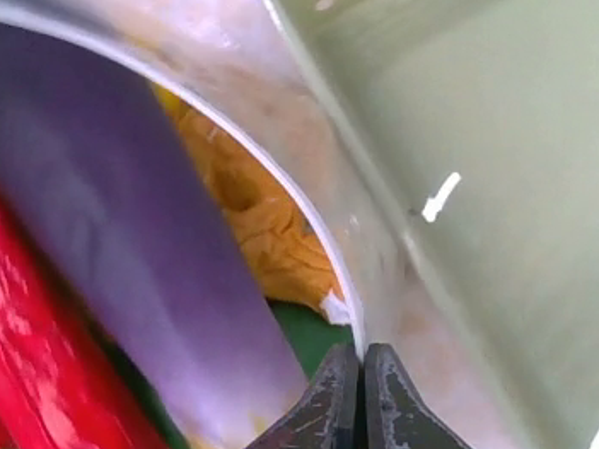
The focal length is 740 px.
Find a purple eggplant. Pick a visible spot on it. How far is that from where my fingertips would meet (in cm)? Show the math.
Where the fingertips would meet: at (364, 359), depth ≈ 14.9 cm
Purple eggplant: at (65, 123), depth ≈ 18.0 cm
Ahead = object depth − fingertip depth = 18.0 − 14.9 = 3.1 cm
Right of the fingertips ≈ -7.4 cm
Down from the fingertips ≈ -5.3 cm
Total distance = √(ahead² + right² + down²) = √(3.1² + (-7.4)² + (-5.3)²) = 9.6 cm
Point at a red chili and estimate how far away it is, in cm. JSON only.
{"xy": [84, 436], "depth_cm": 18.3}
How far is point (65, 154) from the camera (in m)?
0.179
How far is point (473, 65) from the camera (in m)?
0.351
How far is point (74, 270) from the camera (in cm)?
18.1
